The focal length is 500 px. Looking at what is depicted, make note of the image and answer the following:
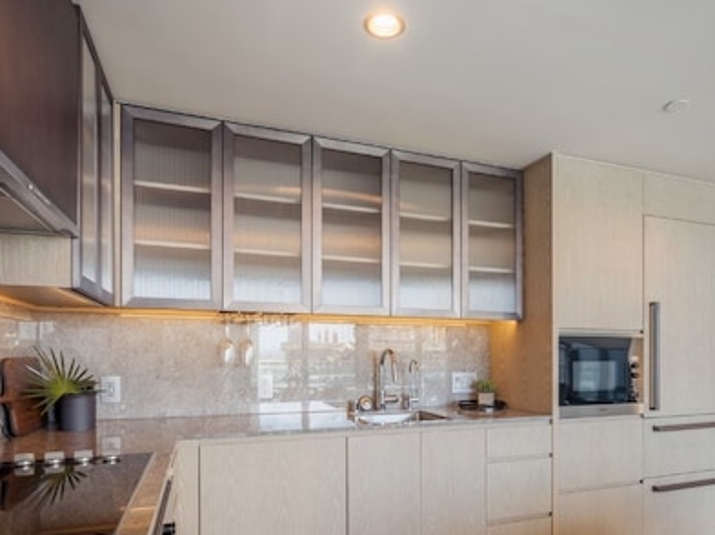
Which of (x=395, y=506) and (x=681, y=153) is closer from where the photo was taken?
(x=395, y=506)

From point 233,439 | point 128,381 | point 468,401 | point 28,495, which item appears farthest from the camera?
point 468,401

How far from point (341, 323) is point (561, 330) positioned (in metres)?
1.21

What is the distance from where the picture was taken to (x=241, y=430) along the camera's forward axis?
2.11 m

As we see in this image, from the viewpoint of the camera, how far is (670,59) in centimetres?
181

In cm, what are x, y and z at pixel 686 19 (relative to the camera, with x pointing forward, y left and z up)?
(159, -103, 76)

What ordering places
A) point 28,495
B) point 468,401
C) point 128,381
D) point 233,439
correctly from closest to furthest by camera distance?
point 28,495 < point 233,439 < point 128,381 < point 468,401

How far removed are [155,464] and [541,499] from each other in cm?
188

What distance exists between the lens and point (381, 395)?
2.81 metres

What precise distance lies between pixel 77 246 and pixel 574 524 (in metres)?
2.58

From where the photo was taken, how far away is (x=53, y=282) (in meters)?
1.60

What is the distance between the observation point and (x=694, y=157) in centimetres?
266

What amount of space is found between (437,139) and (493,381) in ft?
4.87

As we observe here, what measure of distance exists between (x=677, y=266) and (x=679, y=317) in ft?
0.99

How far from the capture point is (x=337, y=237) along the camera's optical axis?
8.66 feet

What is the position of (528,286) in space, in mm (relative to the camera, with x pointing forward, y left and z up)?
(2844, -996, -121)

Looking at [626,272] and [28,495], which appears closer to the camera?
[28,495]

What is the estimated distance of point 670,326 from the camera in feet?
9.15

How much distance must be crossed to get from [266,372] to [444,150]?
4.97ft

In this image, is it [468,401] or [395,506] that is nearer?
[395,506]

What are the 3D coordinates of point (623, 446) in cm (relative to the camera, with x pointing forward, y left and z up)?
(260, -149, -101)

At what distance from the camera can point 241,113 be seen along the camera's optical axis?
8.01 feet

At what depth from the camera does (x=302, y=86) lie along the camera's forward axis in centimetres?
216
